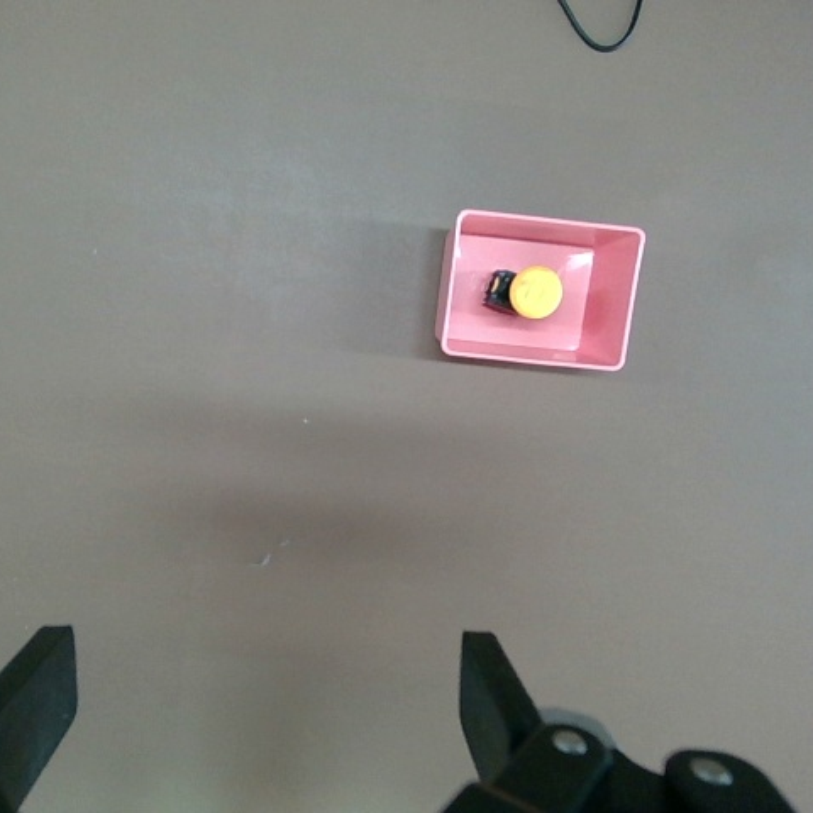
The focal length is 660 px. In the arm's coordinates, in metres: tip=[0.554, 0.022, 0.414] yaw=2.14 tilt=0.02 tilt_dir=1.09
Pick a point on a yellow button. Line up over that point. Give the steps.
Yellow button: pixel (537, 287)
Spot straight below the gripper: (296, 414)
Error right in the image ≈ 0.180 m
Error up in the image ≈ 0.105 m
Image right, in the arm's axes = (cos(yaw), sin(yaw)) = (cos(2.14), sin(2.14)) = (-0.539, 0.842)
Image up, in the arm's axes = (-sin(yaw), cos(yaw)) = (-0.842, -0.539)
Move = error right × image right + error up × image up = 0.180 × (-0.539, 0.842) + 0.105 × (-0.842, -0.539) = (-0.185, 0.095) m
Goal = tip + move = (0.554, 0.022) + (-0.185, 0.095) = (0.369, 0.117) m
Length of the move = √((-0.185)² + 0.095²) = 0.208 m
Already lined up (within 0.02 m)? 0.208 ≥ 0.02, so no
